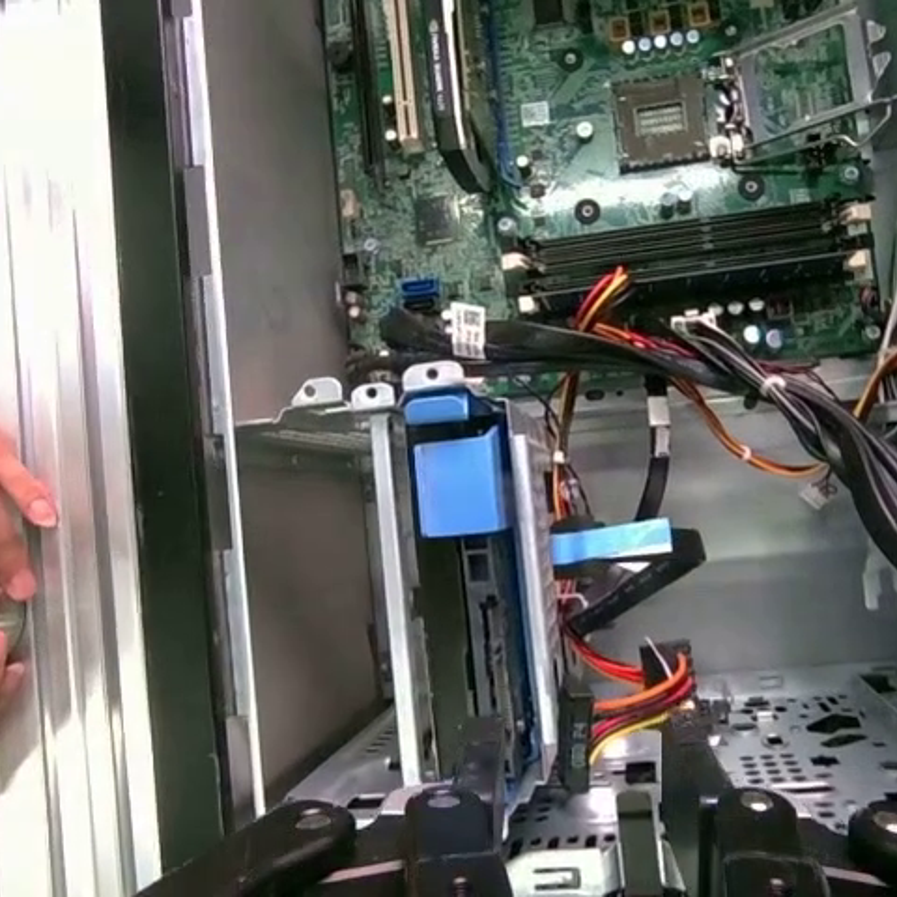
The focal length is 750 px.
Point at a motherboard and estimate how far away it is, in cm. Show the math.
Position in the image: (531, 148)
Endpoints: (339, 180), (868, 180)
Apparent size = 868 - 339 = 529 px
Real size ≈ 24.7 cm
Depth = focal length * real size / apparent size = 750 * 24.7 / 529 = 35.0 cm
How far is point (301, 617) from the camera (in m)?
0.28
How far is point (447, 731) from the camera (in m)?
0.20
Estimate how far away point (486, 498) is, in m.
0.20
